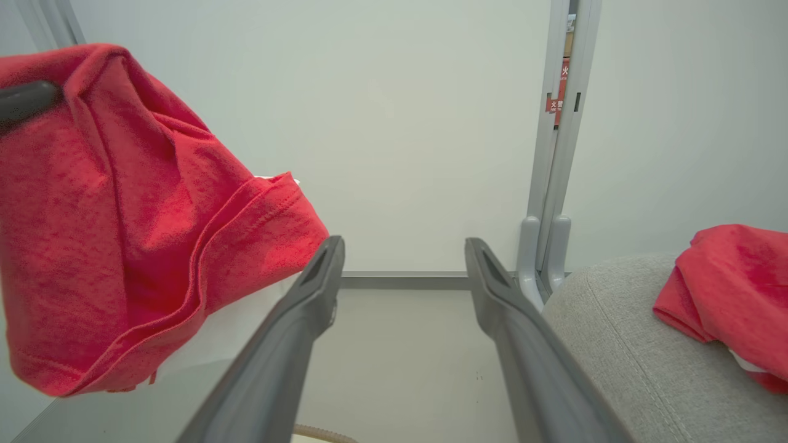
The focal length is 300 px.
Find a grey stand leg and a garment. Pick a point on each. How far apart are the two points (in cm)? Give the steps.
Grey stand leg: at (529, 228), depth ~ 68.9 cm
Garment: at (149, 232), depth ~ 15.6 cm
Difference in the image plane ~ 44.0 cm
Depth difference = 68.9 - 15.6 = 53.3 cm
Distance = sqrt(difference in the image plane**2 + depth difference**2) = sqrt(44.0**2 + 53.3**2) = 69.1 cm
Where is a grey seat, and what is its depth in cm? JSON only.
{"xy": [677, 388], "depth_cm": 22.5}
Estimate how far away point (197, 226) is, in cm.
16.5
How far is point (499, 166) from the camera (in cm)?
64.6
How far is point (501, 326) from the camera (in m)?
0.078
